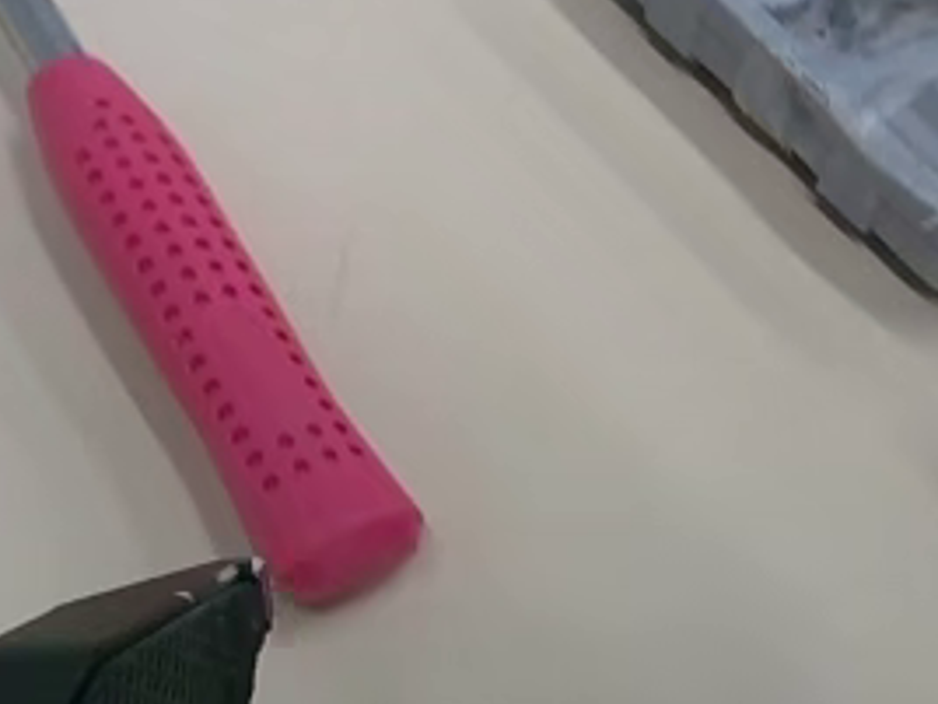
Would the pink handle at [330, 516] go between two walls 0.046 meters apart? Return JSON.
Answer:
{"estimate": true}
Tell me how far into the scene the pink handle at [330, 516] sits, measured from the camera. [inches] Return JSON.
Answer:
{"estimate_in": 7.5}
